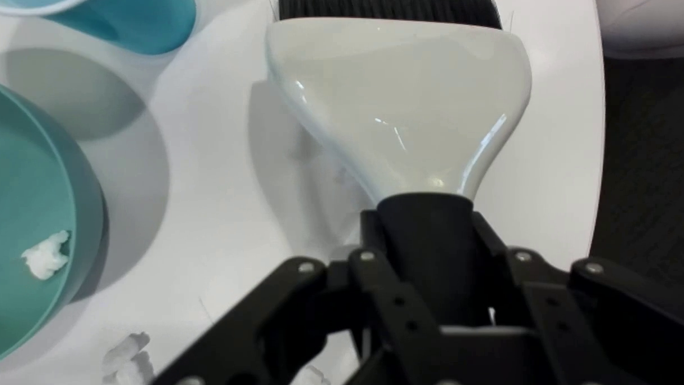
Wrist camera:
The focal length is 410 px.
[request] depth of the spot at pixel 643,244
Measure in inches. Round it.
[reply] Around 43 in
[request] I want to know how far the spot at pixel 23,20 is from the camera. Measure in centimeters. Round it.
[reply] Around 29 cm
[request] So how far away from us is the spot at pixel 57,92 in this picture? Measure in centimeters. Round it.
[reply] Around 29 cm
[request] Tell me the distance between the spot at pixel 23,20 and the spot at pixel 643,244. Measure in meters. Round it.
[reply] Around 1.34 m
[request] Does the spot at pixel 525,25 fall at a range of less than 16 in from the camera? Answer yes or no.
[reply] Yes
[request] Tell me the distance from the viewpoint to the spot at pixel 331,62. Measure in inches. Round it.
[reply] Around 6 in
